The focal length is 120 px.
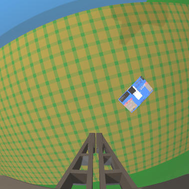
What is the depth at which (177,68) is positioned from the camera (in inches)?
11.07

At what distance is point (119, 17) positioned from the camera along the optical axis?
0.845 feet

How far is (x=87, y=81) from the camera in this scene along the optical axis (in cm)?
29.2

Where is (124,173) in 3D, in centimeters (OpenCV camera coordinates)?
(2.0, 5.3, 6.7)

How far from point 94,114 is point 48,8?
0.630 metres

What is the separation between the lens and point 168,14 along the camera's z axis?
24.9cm

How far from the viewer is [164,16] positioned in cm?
25.1

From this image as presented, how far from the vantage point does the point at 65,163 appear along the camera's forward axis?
13.66 inches

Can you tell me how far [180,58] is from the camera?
0.903ft

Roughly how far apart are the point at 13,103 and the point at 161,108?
435mm

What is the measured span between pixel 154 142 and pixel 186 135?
139 millimetres

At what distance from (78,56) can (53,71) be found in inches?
2.92

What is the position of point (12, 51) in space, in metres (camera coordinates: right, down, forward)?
(-0.234, -0.124, 0.275)

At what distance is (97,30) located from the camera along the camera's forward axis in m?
0.266

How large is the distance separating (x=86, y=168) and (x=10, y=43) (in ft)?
1.502

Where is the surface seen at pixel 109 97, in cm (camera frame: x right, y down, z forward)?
(3.6, 0.8, 30.0)

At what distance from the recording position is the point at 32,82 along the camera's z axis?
0.963 feet

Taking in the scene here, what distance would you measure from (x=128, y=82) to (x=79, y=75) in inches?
4.85
